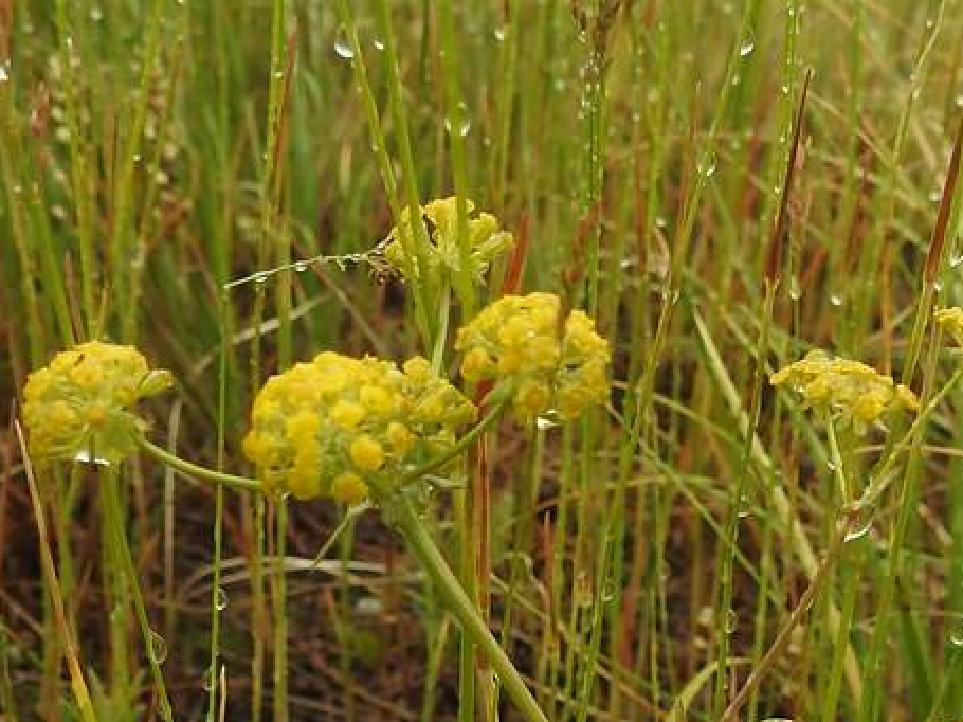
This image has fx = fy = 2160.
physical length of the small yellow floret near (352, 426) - 2 cm.
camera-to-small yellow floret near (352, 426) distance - 19 cm.
